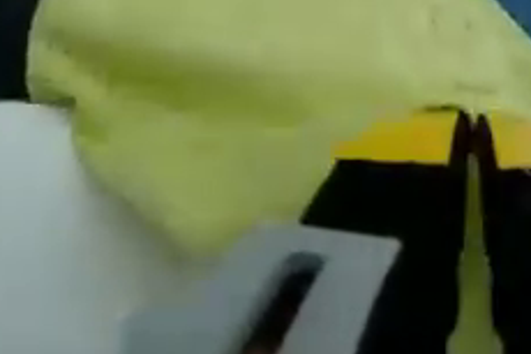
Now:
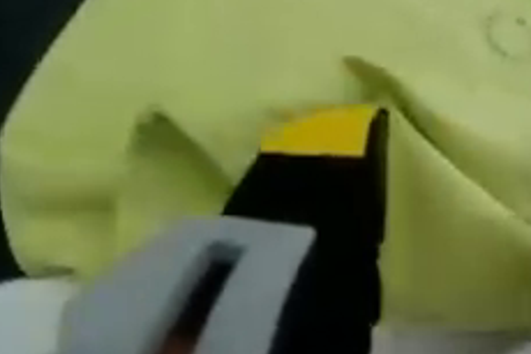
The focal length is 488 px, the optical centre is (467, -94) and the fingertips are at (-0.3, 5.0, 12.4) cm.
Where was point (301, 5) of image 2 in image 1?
out of view
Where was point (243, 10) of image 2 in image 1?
out of view
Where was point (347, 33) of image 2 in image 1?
out of view
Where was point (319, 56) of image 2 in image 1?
[297, 10]
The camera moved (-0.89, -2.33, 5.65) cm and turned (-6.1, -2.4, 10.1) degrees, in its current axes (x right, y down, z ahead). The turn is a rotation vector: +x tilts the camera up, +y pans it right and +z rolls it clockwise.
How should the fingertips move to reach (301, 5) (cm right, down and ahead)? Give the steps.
Match in image 1: out of view, so can't triangulate
Estimated depth ≈ 18.9 cm
Right of the camera ≈ -6.8 cm
Down from the camera ≈ 4.1 cm
From the fingertips = (right, down, depth) − fingertips = (-6.8, 4.1, 18.9) − (-0.3, 5.0, 12.4) = (-6.5, -0.9, 6.5) cm
Between the fingers? no
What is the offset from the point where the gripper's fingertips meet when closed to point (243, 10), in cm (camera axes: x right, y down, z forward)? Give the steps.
Match in image 1: out of view, so can't triangulate
Estimated depth ≈ 17.1 cm
Right of the camera ≈ -8.6 cm
Down from the camera ≈ 4.0 cm
From the fingertips = (right, down, depth) − fingertips = (-8.6, 4.0, 17.1) − (-0.3, 5.0, 12.4) = (-8.3, -1.0, 4.7) cm
Between the fingers? no
